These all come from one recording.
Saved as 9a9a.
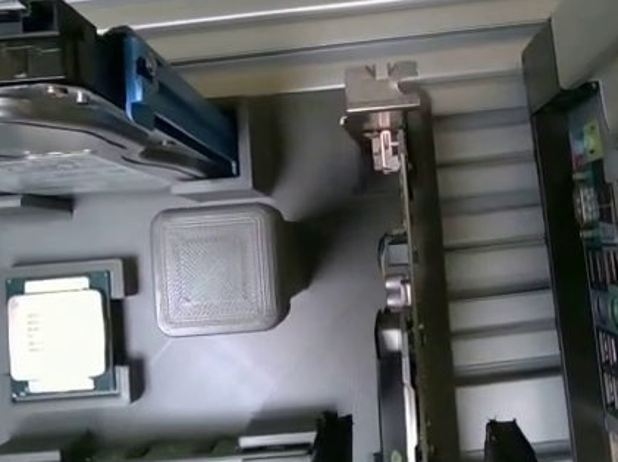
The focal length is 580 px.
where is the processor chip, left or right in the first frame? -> left
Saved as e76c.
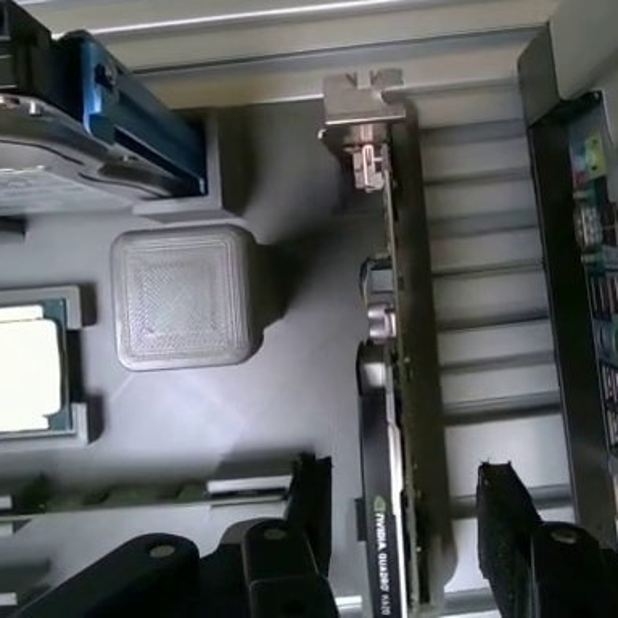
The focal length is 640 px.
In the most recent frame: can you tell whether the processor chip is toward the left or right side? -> left
